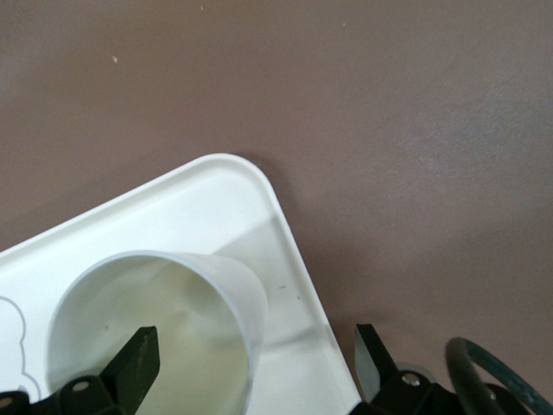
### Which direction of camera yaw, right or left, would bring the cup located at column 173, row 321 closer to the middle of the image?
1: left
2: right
1

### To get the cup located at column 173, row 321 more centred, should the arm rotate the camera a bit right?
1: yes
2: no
2

